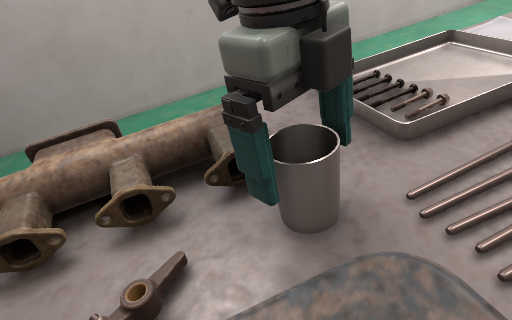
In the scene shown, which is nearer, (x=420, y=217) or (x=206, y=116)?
(x=420, y=217)

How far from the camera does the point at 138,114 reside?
2710mm

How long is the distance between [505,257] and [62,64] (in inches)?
106.62

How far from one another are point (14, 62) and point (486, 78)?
2.67m

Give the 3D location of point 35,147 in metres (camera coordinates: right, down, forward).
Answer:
(-0.278, -0.016, 0.436)

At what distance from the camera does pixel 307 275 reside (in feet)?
0.96

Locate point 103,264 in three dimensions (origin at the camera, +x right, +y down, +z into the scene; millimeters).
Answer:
(-154, 105, 348)

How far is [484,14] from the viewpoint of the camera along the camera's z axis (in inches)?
124.24

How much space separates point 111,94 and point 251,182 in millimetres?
2597

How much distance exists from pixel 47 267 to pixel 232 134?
258 millimetres

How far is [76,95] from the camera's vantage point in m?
2.51

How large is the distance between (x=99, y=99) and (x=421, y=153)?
260.3 cm

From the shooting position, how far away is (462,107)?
0.43m

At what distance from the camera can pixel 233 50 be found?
23.2 cm

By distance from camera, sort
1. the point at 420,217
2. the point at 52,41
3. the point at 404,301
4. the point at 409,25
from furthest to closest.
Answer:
the point at 409,25 > the point at 52,41 > the point at 420,217 > the point at 404,301

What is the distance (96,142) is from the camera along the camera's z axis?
0.42 meters

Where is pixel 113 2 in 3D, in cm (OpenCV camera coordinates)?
(-95.9, -106.0, 232.4)

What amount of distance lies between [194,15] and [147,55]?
0.46m

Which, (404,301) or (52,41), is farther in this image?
(52,41)

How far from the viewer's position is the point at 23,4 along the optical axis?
2.15m

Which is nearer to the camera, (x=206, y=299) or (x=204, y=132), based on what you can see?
(x=206, y=299)

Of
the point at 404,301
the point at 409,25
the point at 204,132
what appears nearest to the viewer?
the point at 404,301

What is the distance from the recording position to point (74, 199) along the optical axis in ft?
1.33
